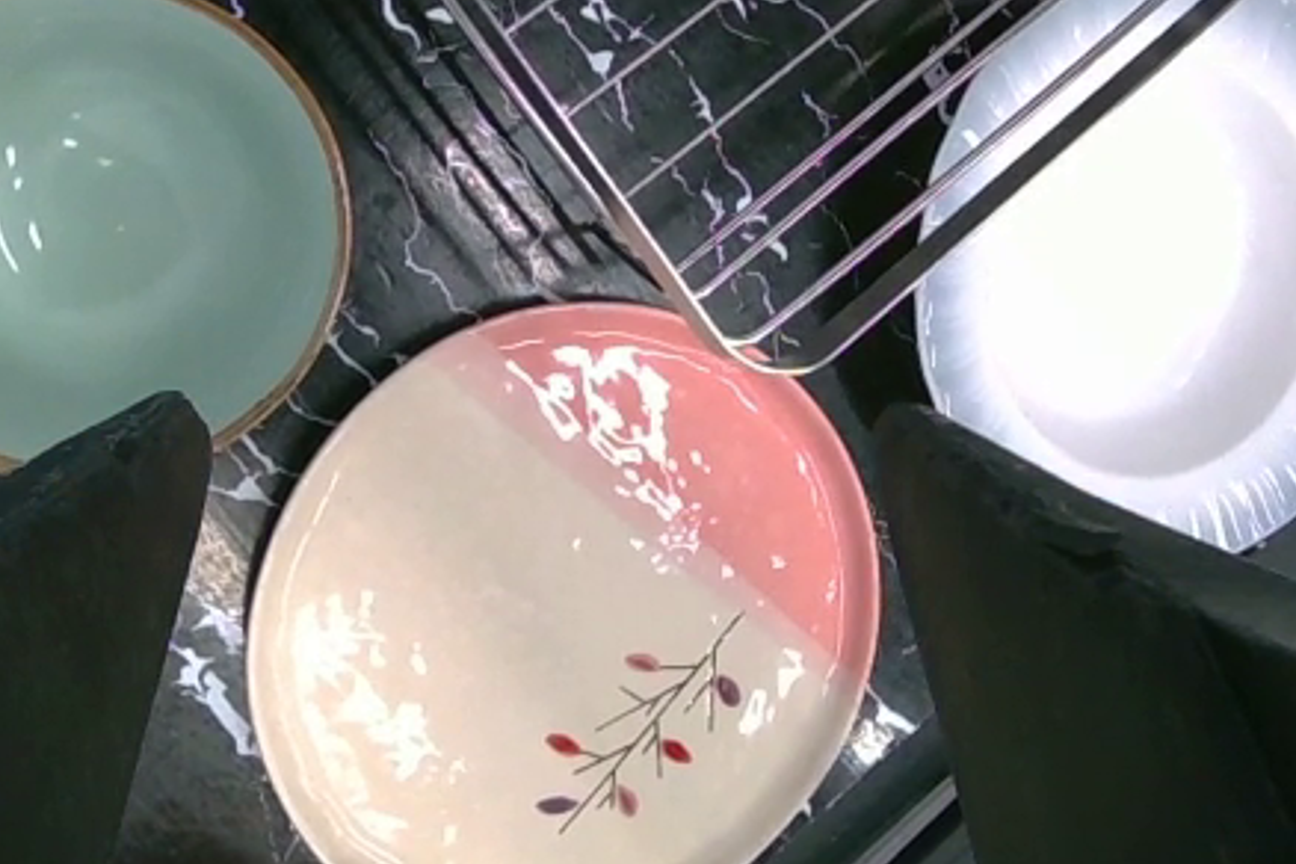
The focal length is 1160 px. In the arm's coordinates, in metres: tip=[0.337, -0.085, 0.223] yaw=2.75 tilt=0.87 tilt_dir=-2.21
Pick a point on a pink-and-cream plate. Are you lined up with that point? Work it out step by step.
Pink-and-cream plate: pixel (566, 631)
Going straight down, the gripper lands at: (355, 312)
Offset right in the picture ≈ 0.067 m
Offset up in the picture ≈ -0.103 m
Picture right, in the arm's axes = (cos(yaw), sin(yaw)) = (cos(2.75), sin(2.75)) = (-0.924, 0.382)
Picture up, in the arm's axes = (-sin(yaw), cos(yaw)) = (-0.382, -0.924)
Move = offset right · picture right + offset up · picture up = 0.067 · (-0.924, 0.382) + (-0.103) · (-0.382, -0.924) = (-0.023, 0.121) m
Goal = tip + move = (0.337, -0.085) + (-0.023, 0.121) = (0.314, 0.036) m
Length of the move = √((-0.023)² + 0.121²) = 0.123 m
Lined up (within 0.02 m)? 0.123 ≥ 0.02, so no
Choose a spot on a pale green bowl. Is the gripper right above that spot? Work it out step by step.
Pale green bowl: pixel (78, 187)
Going straight down, the gripper lands at: (355, 312)
Offset right in the picture ≈ -0.076 m
Offset up in the picture ≈ 0.035 m
Picture right, in the arm's axes = (cos(yaw), sin(yaw)) = (cos(2.75), sin(2.75)) = (-0.924, 0.382)
Picture up, in the arm's axes = (-sin(yaw), cos(yaw)) = (-0.382, -0.924)
Move = offset right · picture right + offset up · picture up = -0.076 · (-0.924, 0.382) + 0.035 · (-0.382, -0.924) = (0.057, -0.061) m
Goal = tip + move = (0.337, -0.085) + (0.057, -0.061) = (0.394, -0.146) m
Length of the move = √(0.057² + (-0.061)²) = 0.083 m
Lined up (within 0.02 m)? 0.083 ≥ 0.02, so no
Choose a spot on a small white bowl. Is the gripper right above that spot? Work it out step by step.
Small white bowl: pixel (1179, 318)
Going straight down, the gripper lands at: (355, 312)
Offset right in the picture ≈ 0.297 m
Offset up in the picture ≈ -0.003 m
Picture right, in the arm's axes = (cos(yaw), sin(yaw)) = (cos(2.75), sin(2.75)) = (-0.924, 0.382)
Picture up, in the arm's axes = (-sin(yaw), cos(yaw)) = (-0.382, -0.924)
Move = offset right · picture right + offset up · picture up = 0.297 · (-0.924, 0.382) + (-0.003) · (-0.382, -0.924) = (-0.273, 0.116) m
Goal = tip + move = (0.337, -0.085) + (-0.273, 0.116) = (0.064, 0.031) m
Length of the move = √((-0.273)² + 0.116²) = 0.297 m
Lined up (within 0.02 m)? 0.297 ≥ 0.02, so no
